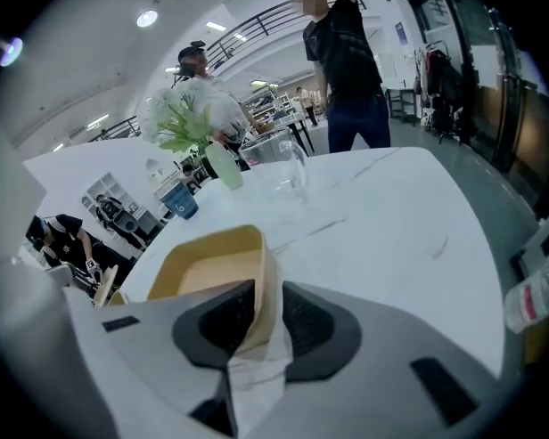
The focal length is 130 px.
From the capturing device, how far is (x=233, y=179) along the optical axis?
0.325 metres

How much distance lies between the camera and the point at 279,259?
0.146 meters

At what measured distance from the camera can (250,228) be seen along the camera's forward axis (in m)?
0.142

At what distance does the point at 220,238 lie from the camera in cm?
15.4

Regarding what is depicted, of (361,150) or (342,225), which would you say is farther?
(361,150)

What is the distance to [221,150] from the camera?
28.3 centimetres

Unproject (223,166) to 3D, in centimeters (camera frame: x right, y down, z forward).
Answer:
(-12.4, -12.8, 30.1)

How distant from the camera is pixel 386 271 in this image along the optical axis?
0.092 m

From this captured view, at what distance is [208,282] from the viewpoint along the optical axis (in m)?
0.149

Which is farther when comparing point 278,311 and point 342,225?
point 342,225

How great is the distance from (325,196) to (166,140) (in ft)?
1.063

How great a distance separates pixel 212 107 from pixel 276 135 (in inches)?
35.53

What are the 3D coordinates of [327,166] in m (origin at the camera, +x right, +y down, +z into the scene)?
(0.102, -0.101, 0.240)

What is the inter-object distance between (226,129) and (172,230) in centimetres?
82.3

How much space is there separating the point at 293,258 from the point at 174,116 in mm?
319

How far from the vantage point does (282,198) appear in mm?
224

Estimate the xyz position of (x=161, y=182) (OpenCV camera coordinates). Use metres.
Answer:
(-3.038, -0.987, 2.913)

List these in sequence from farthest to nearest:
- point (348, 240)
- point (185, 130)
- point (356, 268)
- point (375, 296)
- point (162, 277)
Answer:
1. point (185, 130)
2. point (162, 277)
3. point (348, 240)
4. point (356, 268)
5. point (375, 296)

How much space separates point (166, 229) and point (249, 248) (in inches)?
15.75

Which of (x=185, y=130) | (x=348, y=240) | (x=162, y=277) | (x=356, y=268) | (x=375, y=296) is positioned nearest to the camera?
(x=375, y=296)

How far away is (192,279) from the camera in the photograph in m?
0.168

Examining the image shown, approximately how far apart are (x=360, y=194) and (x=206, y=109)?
33.2cm

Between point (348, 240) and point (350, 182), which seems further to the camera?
point (350, 182)
